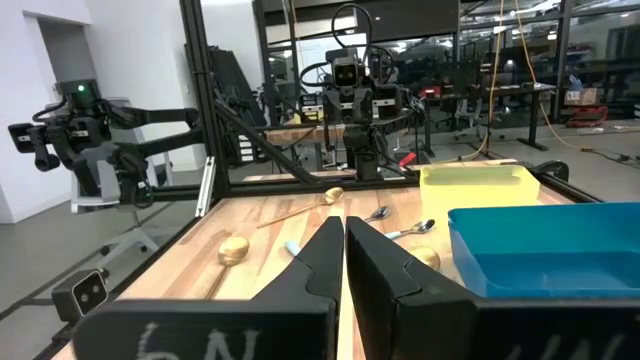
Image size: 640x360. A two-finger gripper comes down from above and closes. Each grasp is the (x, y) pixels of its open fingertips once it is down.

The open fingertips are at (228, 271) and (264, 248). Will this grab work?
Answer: No

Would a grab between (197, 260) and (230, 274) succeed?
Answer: No

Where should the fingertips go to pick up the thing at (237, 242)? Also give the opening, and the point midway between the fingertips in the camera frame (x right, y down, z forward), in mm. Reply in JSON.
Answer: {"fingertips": [[211, 261], [256, 250]], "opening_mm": 68, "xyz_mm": [-128, 122, 497]}

